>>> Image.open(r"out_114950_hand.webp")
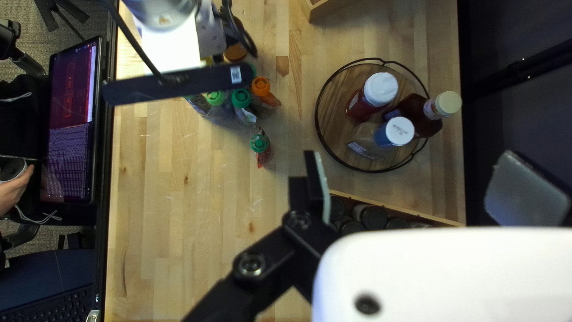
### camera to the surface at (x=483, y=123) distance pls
33.6 in

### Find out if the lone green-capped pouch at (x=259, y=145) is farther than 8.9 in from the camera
yes

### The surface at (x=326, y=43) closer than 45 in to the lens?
yes

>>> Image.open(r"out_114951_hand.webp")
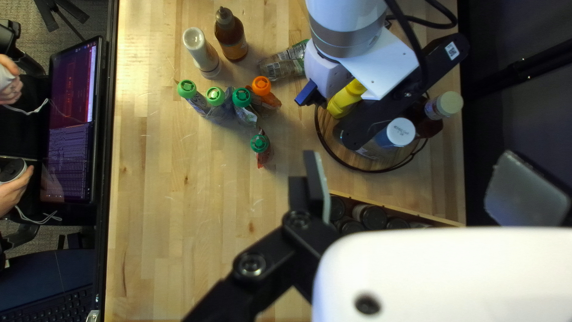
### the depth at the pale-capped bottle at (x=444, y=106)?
18.0 in

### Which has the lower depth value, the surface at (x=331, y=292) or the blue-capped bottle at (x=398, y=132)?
the surface at (x=331, y=292)

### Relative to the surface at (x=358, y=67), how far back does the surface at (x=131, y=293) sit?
12.1 in

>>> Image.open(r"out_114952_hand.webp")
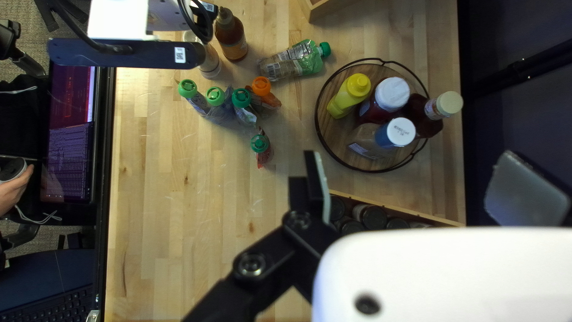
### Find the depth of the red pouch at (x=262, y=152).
22.1 in

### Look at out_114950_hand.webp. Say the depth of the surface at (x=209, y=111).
23.3 in

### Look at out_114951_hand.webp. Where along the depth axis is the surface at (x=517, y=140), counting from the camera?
29.2 in

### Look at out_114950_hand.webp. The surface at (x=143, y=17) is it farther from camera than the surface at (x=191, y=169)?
no

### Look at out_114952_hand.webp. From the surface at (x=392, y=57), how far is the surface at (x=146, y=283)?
28.6 in

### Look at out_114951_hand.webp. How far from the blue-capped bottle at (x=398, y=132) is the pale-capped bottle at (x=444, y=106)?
3.2 in

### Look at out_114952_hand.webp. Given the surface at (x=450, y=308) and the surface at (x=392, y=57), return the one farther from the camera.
the surface at (x=392, y=57)

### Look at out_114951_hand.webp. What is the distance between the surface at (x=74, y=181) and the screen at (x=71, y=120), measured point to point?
5.5 in

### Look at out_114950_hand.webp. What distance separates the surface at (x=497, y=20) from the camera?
31.2 in

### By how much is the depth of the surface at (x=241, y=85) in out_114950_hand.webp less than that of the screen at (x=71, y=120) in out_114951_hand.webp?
13.4 in

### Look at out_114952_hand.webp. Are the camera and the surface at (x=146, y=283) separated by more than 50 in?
no

